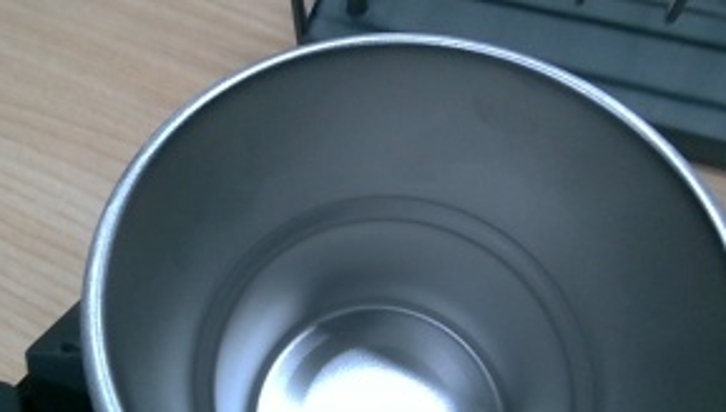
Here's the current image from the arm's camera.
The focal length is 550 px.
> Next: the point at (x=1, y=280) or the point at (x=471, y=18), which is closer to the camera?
the point at (x=1, y=280)
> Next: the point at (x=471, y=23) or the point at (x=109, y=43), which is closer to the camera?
the point at (x=471, y=23)
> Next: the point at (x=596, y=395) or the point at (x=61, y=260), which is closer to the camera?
the point at (x=596, y=395)
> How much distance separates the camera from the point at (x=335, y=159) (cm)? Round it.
9 centimeters
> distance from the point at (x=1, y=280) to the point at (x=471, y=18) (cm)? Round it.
19 centimeters
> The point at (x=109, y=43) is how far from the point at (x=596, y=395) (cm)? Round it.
25 centimeters
